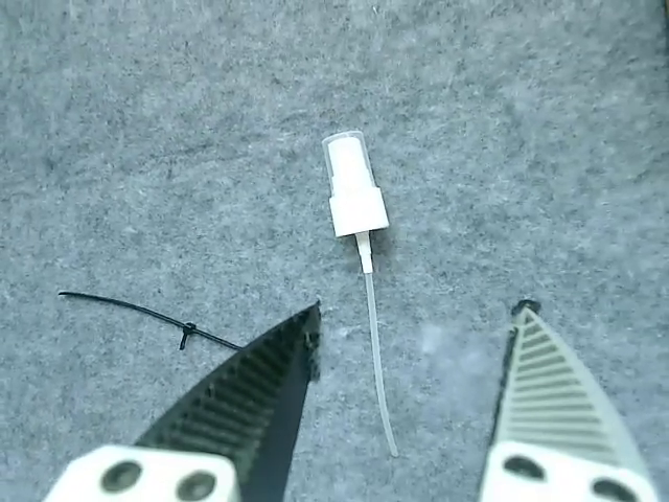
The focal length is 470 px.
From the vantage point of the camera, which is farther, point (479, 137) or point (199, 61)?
point (199, 61)

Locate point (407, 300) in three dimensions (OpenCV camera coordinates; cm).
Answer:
(3.2, 2.2, 20.7)

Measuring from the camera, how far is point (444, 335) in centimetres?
20.5

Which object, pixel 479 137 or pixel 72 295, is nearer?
pixel 479 137

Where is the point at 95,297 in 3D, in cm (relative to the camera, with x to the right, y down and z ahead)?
(-12.2, 2.4, 24.3)

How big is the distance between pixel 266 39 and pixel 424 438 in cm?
19.1

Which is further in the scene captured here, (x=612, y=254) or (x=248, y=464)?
(x=612, y=254)

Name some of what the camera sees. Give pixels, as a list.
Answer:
- black zip tie (187,328)

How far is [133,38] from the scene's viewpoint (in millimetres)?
223

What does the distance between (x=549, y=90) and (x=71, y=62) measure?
0.220 m

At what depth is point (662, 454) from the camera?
0.626 ft

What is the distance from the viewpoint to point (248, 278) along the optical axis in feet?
0.735

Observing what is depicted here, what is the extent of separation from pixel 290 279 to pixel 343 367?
47mm

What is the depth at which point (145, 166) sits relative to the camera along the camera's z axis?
23.0 cm

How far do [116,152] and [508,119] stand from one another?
182mm

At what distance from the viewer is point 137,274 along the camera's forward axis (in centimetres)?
23.8

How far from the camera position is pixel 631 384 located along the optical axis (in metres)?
0.190

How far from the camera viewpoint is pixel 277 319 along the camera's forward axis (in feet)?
0.733
